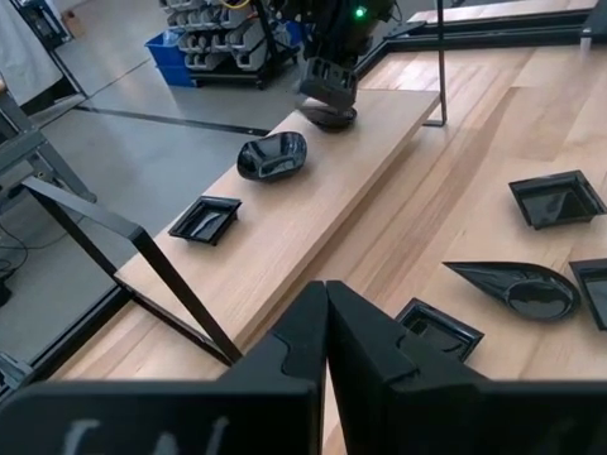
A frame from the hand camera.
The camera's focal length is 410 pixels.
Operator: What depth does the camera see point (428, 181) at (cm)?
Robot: approx. 47.1cm
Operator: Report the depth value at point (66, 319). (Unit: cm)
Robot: approx. 180.4cm
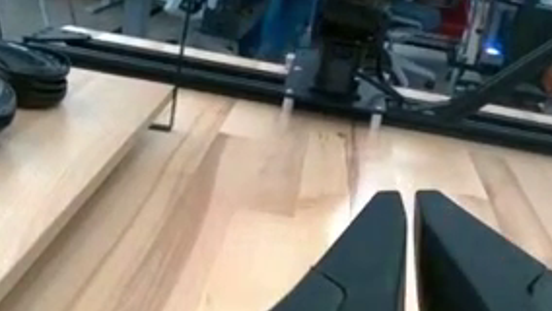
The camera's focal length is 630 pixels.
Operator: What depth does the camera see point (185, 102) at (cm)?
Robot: approx. 74.3cm
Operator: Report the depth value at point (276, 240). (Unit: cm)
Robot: approx. 49.1cm
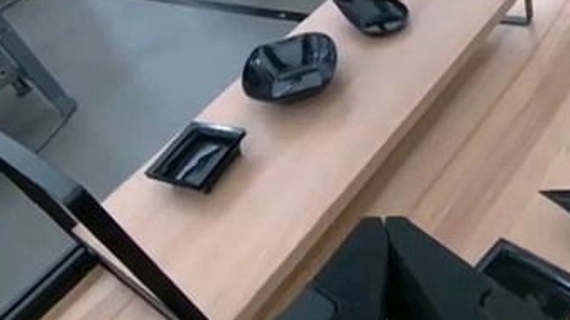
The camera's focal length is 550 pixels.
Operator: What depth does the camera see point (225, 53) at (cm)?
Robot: approx. 258.2cm
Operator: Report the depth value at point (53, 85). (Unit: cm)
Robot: approx. 268.9cm
